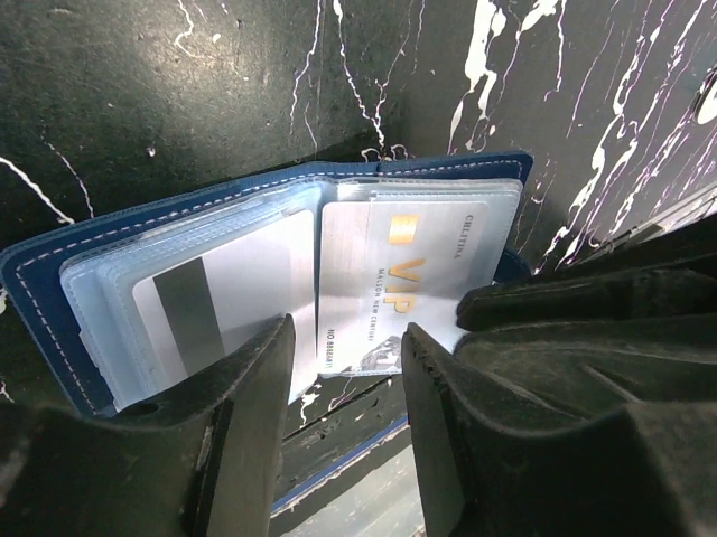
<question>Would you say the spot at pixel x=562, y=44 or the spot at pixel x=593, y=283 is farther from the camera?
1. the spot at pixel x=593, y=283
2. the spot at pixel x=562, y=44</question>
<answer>2</answer>
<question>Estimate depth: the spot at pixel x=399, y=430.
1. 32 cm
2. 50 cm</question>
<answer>1</answer>
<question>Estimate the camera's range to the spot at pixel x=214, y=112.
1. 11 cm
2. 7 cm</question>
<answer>1</answer>
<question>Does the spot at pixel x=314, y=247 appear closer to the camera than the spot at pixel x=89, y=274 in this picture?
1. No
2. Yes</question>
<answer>1</answer>
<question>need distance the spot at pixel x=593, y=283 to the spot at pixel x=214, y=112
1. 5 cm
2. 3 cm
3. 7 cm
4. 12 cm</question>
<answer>4</answer>
